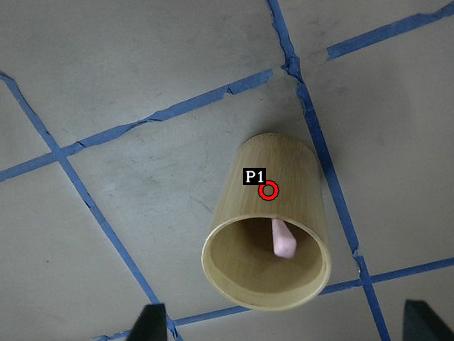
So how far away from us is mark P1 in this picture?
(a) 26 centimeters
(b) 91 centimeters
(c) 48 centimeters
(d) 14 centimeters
(a) 26 centimeters
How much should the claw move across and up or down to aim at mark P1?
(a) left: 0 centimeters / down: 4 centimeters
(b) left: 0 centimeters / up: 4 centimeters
(b) left: 0 centimeters / up: 4 centimeters
